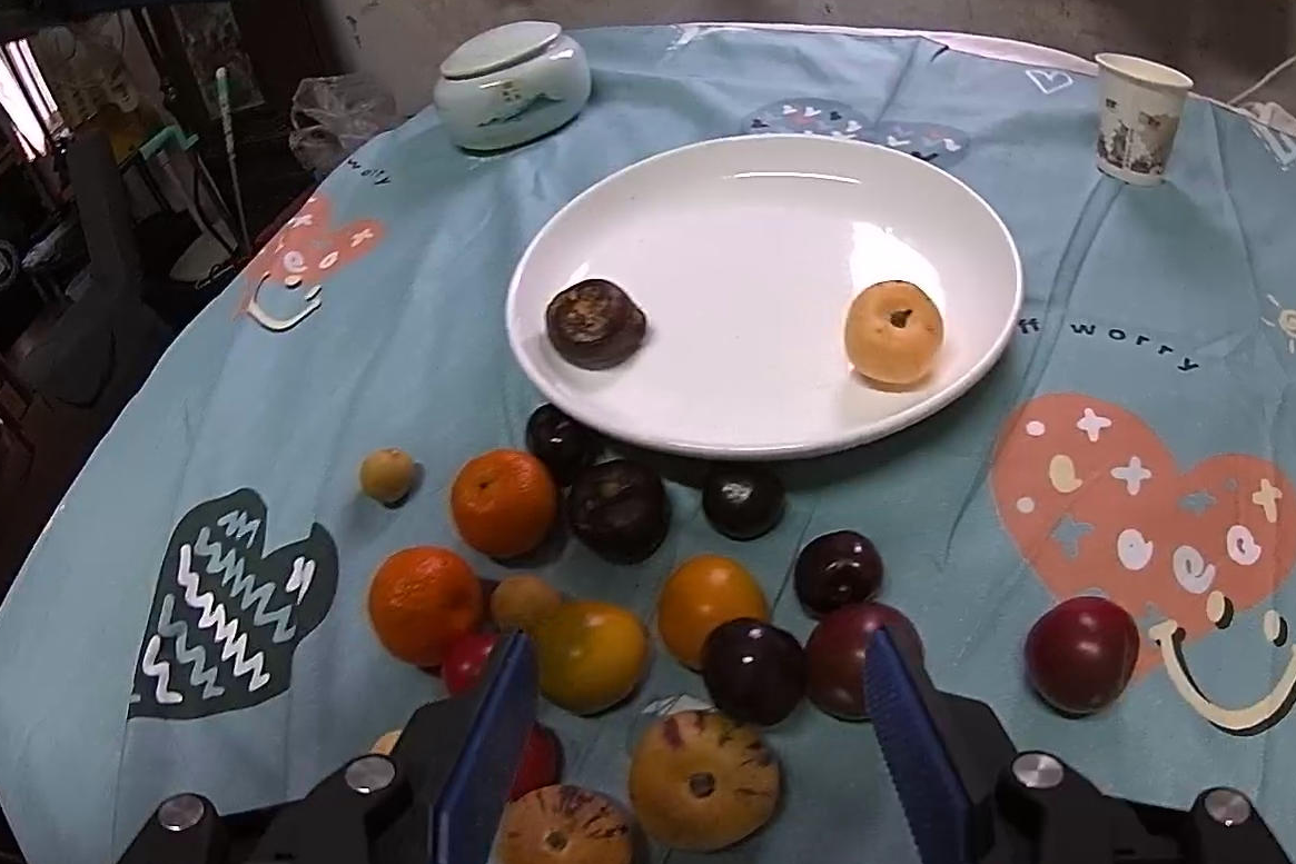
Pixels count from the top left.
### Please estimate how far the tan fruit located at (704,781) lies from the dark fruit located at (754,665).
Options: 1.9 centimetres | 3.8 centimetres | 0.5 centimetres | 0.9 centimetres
3.8 centimetres

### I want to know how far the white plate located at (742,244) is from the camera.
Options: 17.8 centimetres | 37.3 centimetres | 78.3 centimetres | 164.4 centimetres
37.3 centimetres

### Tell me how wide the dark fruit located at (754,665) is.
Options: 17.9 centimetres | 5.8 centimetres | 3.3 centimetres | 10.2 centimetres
3.3 centimetres

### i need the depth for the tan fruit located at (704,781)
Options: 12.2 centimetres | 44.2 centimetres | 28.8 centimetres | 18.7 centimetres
18.7 centimetres

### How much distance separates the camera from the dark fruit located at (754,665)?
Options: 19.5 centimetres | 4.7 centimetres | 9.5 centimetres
19.5 centimetres

